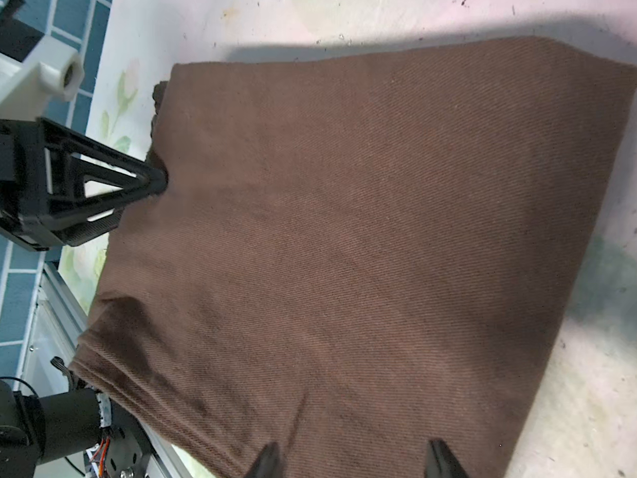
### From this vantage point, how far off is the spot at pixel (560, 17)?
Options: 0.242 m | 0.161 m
0.161 m

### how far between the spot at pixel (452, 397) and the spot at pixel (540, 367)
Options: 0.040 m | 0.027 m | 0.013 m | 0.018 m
0.040 m

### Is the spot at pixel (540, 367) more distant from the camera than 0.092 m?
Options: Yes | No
Yes

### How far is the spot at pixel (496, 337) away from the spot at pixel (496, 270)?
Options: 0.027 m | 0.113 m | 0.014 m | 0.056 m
0.027 m

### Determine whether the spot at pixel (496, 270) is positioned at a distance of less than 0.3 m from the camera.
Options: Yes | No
Yes

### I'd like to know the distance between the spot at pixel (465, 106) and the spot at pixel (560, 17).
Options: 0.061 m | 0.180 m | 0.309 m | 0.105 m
0.061 m

